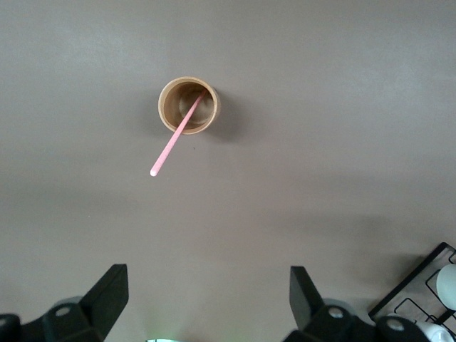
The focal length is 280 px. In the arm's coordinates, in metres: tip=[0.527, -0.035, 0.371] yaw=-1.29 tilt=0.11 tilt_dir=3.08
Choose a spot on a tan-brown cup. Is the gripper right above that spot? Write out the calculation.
Tan-brown cup: at (176, 90)
Where the gripper would land: (228, 161)
Offset right in the picture ≈ -0.076 m
Offset up in the picture ≈ 0.126 m
Picture right, in the arm's axes = (cos(yaw), sin(yaw)) = (cos(-1.29), sin(-1.29)) = (0.277, -0.961)
Picture up, in the arm's axes = (-sin(yaw), cos(yaw)) = (0.961, 0.277)
Move = offset right * picture right + offset up * picture up = -0.076 * (0.277, -0.961) + 0.126 * (0.961, 0.277) = (0.100, 0.108) m
Target = tip + move = (0.527, -0.035) + (0.100, 0.108) = (0.627, 0.073) m
Distance to move = sqrt(0.100^2 + 0.108^2) = 0.147 m
Lined up (within 0.02 m)? 0.147 >= 0.02, so no
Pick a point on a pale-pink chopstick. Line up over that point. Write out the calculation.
Pale-pink chopstick: at (167, 149)
Where the gripper would land: (228, 161)
Offset right in the picture ≈ -0.073 m
Offset up in the picture ≈ 0.047 m
Picture right, in the arm's axes = (cos(yaw), sin(yaw)) = (cos(-1.29), sin(-1.29)) = (0.277, -0.961)
Picture up, in the arm's axes = (-sin(yaw), cos(yaw)) = (0.961, 0.277)
Move = offset right * picture right + offset up * picture up = -0.073 * (0.277, -0.961) + 0.047 * (0.961, 0.277) = (0.025, 0.083) m
Target = tip + move = (0.527, -0.035) + (0.025, 0.083) = (0.552, 0.048) m
Distance to move = sqrt(0.025^2 + 0.083^2) = 0.087 m
Lined up to begin with (within 0.02 m)? 0.087 >= 0.02, so no
